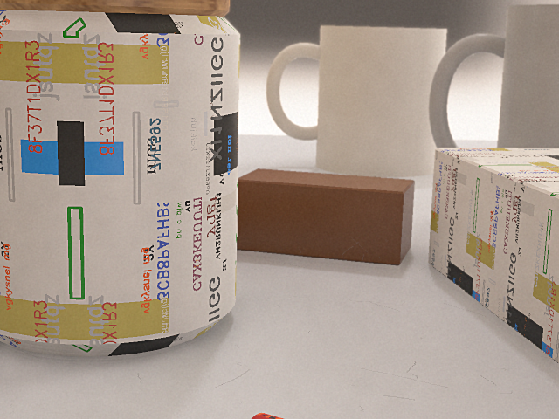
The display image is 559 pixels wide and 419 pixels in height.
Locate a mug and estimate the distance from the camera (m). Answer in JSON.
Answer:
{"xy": [367, 99], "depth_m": 0.576}

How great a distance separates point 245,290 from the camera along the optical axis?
328mm

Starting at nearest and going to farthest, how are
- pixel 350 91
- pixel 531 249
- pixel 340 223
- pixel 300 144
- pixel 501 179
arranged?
pixel 531 249, pixel 501 179, pixel 340 223, pixel 350 91, pixel 300 144

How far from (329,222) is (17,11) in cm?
17.1

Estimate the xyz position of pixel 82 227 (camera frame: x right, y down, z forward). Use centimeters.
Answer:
(-5.5, 0.5, 24.4)

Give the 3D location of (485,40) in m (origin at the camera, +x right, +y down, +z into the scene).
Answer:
(0.105, -0.086, 0.447)

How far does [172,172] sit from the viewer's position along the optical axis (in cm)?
25.1

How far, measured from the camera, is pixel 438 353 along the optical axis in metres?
0.268

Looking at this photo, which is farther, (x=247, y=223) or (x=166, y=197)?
(x=247, y=223)

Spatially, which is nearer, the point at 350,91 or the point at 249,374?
the point at 249,374

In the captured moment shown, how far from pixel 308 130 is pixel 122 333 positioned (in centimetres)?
38.0

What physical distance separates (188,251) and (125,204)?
0.025m

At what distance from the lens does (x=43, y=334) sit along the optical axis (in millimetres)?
252

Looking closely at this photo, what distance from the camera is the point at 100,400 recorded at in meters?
0.229

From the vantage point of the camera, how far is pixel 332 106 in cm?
59.3

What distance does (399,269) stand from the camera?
362 millimetres

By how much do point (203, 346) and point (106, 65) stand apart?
0.090 m

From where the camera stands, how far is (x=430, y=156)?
1.960 feet
